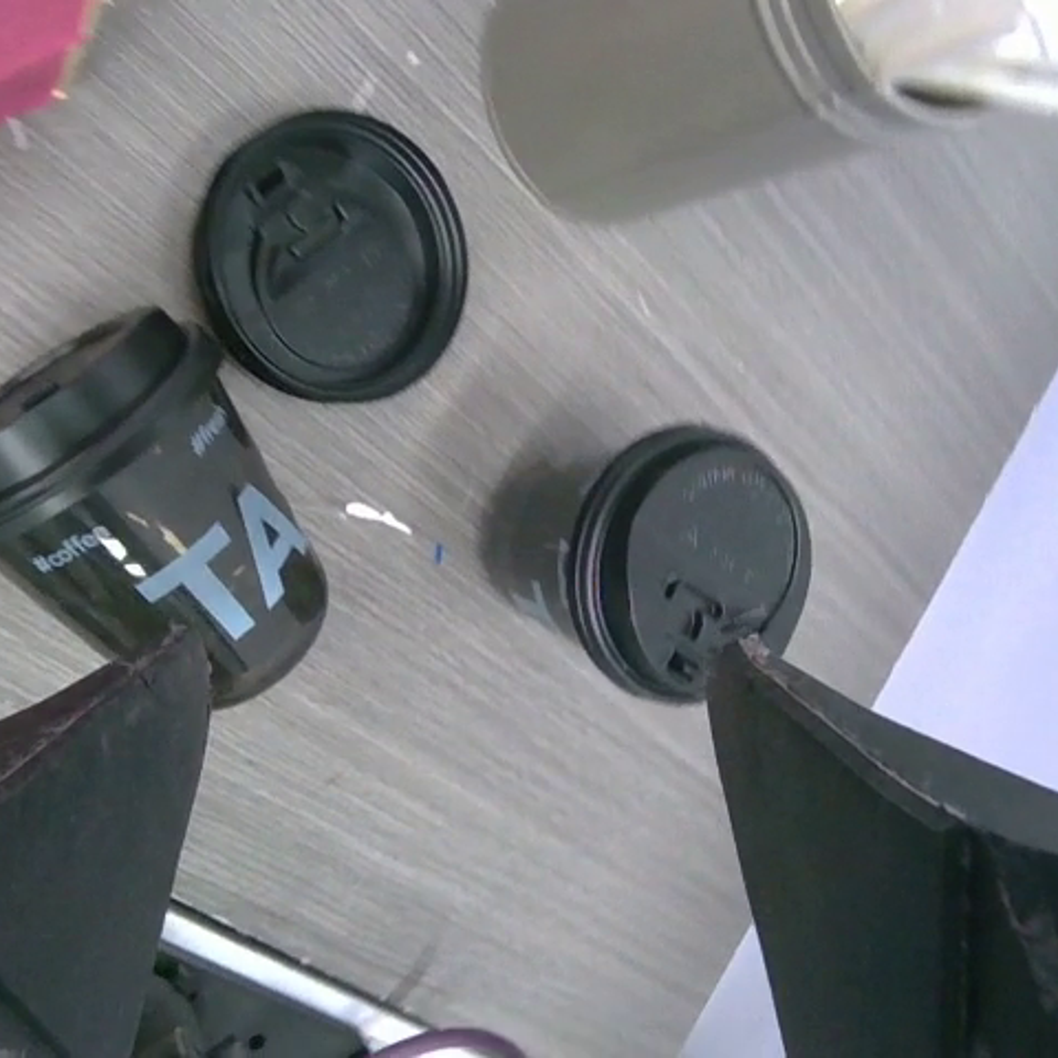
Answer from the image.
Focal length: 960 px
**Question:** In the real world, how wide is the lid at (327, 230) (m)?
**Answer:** 0.092 m

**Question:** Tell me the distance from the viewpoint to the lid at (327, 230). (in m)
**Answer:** 0.306 m

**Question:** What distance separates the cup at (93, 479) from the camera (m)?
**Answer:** 0.217 m

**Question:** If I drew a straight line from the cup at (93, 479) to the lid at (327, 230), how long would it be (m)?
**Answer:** 0.130 m

